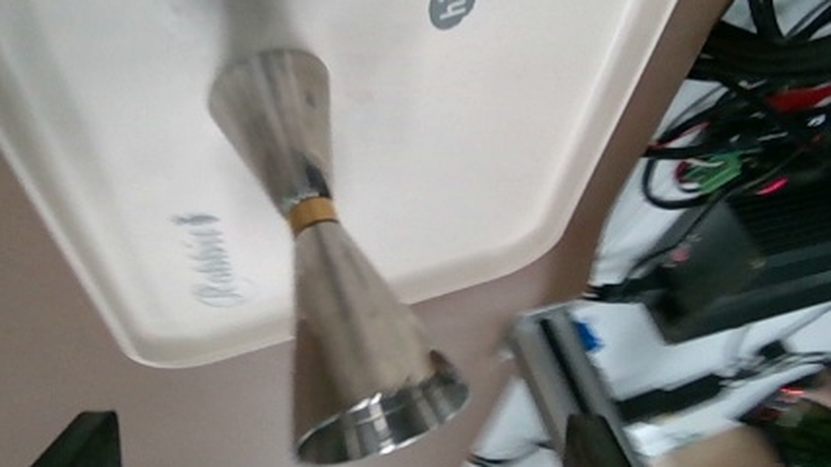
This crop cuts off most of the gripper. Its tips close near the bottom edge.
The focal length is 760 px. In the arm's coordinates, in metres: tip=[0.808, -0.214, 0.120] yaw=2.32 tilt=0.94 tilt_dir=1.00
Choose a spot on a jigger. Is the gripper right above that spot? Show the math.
Jigger: pixel (325, 283)
Where the gripper would land: (322, 393)
Error right in the picture ≈ 0.009 m
Error up in the picture ≈ -0.003 m
Picture right, in the arm's axes = (cos(yaw), sin(yaw)) = (cos(2.32), sin(2.32)) = (-0.681, 0.732)
Picture up, in the arm's axes = (-sin(yaw), cos(yaw)) = (-0.732, -0.681)
Move = error right · picture right + error up · picture up = 0.009 · (-0.681, 0.732) + (-0.003) · (-0.732, -0.681) = (-0.004, 0.009) m
Target = tip + move = (0.808, -0.214) + (-0.004, 0.009) = (0.804, -0.205) m
Distance to move = √((-0.004)² + 0.009²) = 0.010 m
Lined up (within 0.02 m)? 0.010 < 0.02, so yes
